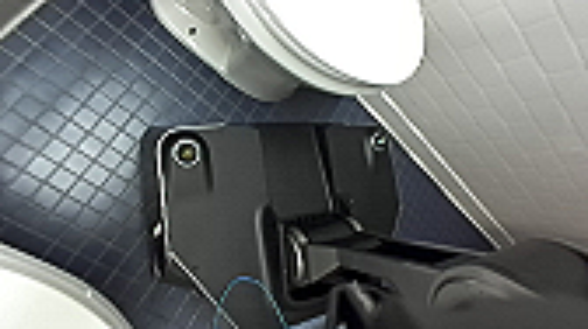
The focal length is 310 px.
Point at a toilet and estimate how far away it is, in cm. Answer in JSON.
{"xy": [337, 47], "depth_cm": 59.3}
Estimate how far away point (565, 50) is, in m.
0.716
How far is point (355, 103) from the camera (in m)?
1.240
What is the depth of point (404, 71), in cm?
68.7
